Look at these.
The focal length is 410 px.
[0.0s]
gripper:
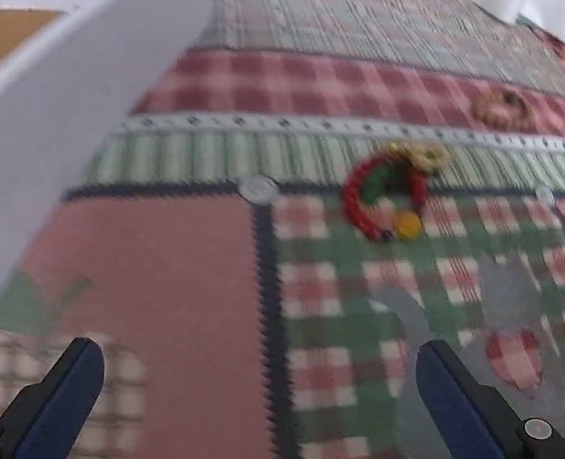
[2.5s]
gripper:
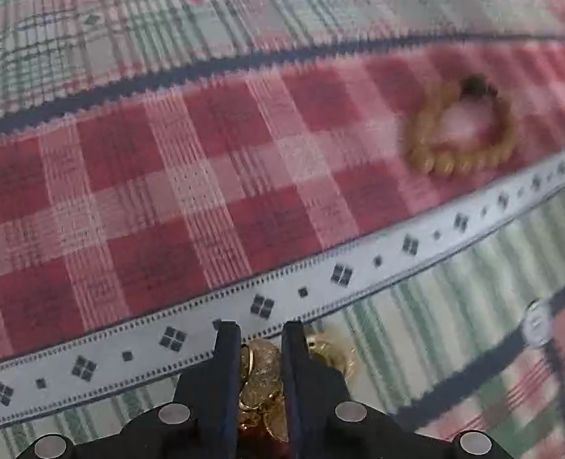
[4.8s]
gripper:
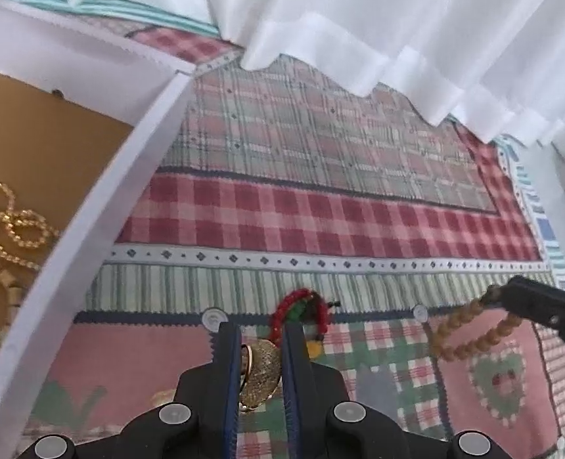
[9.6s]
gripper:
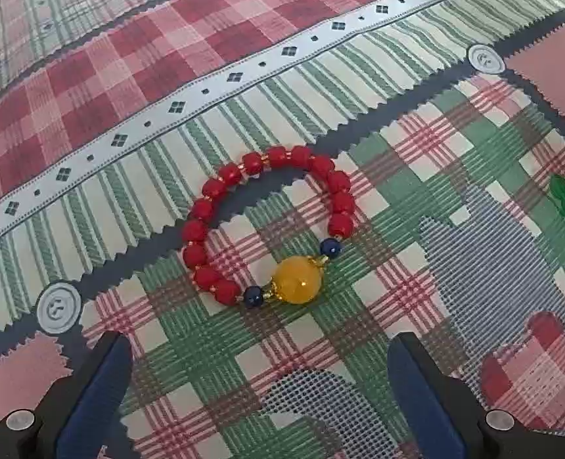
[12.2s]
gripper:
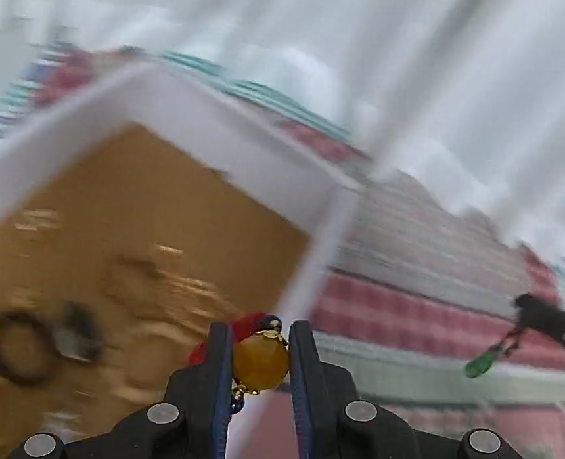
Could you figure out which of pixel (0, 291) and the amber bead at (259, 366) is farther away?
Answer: Pixel (0, 291)
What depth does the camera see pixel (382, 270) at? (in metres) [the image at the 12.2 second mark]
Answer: 0.551 m
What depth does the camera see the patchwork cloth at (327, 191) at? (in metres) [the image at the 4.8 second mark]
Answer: 0.489 m
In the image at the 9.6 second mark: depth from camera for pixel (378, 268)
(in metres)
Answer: 0.147 m
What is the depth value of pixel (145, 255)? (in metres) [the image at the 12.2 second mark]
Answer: 0.406 m
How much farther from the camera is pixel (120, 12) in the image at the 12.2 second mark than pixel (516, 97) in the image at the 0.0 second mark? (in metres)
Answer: 0.164 m
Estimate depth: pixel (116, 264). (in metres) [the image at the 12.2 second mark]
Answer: 0.385 m
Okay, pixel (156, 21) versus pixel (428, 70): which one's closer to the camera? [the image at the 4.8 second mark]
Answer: Pixel (156, 21)
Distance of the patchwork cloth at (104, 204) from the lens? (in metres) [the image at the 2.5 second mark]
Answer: 0.134 m
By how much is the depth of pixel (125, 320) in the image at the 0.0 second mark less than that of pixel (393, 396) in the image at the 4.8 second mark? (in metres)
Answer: 0.187 m
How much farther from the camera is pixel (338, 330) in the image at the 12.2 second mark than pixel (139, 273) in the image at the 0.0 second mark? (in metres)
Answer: 0.255 m
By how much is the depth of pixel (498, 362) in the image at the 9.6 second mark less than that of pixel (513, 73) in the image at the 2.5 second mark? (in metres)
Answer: 0.093 m
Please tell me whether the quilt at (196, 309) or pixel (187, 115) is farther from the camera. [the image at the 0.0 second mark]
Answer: Pixel (187, 115)
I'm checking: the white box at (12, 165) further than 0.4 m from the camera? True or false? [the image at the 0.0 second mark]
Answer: False
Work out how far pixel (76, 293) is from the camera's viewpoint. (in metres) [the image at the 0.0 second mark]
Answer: 0.191 m
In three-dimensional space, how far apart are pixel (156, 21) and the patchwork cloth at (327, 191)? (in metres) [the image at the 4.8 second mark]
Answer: 0.366 m
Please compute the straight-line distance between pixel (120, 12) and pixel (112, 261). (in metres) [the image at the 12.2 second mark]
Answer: 0.399 m
